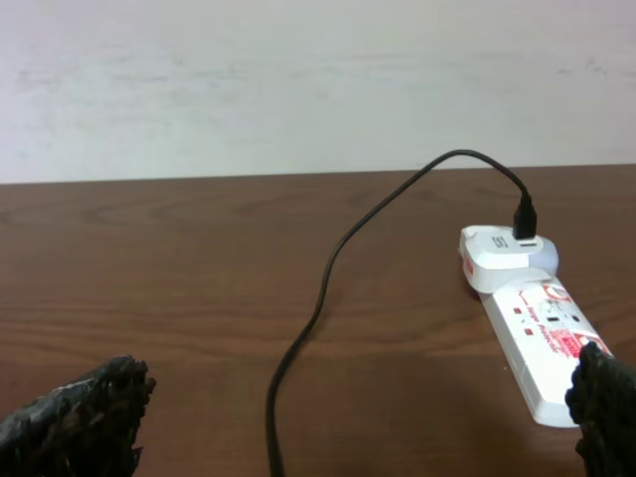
Which is farther out, the surface at (204, 369) or the surface at (191, 43)? Reply in plain English. Seen from the camera, of the surface at (204, 369) and the surface at (191, 43) the further one is the surface at (191, 43).
What's farther from the viewpoint: the surface at (60, 249) or the surface at (251, 171)? Reply in plain English. Of the surface at (60, 249) and the surface at (251, 171), the camera is farther from the surface at (251, 171).
Say how far the surface at (36, 444) is from the surface at (60, 249). Report lengths in cm. Reply in plain English. The Euclidean distance from the surface at (36, 444) to the surface at (60, 249) measures 48 centimeters.
The surface at (217, 167): less than 40 centimeters from camera? (yes/no) No
The surface at (36, 444): more than 10 centimeters from the lens or not? (yes/no) No
